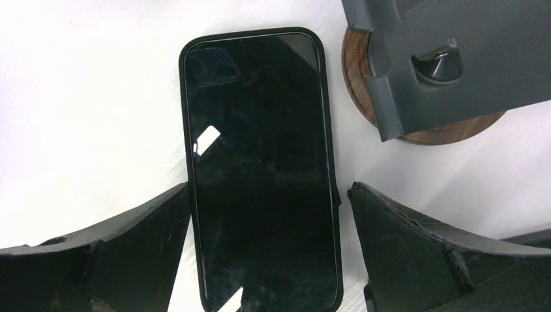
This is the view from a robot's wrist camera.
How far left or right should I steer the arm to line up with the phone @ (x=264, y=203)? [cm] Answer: Just about 0.3 centimeters left.
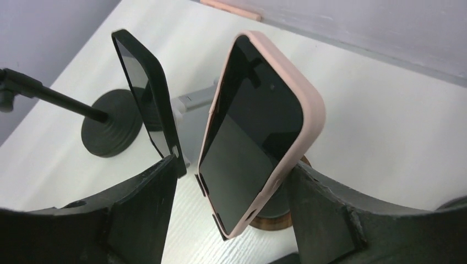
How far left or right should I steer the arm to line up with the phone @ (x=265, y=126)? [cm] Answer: Just about 1.9 centimeters right.
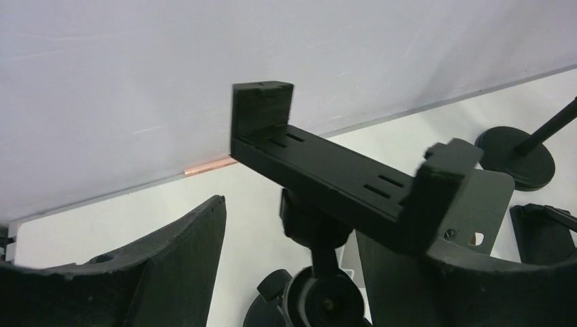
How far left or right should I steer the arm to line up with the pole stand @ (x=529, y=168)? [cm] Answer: Just about 35.0 centimeters right.
